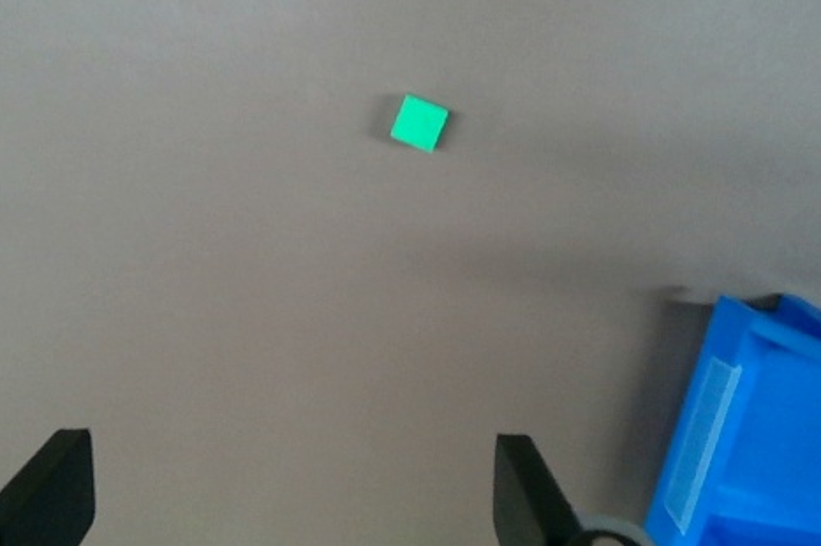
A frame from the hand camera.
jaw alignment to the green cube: Right by 77 mm / up by 106 mm
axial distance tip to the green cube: 399 mm
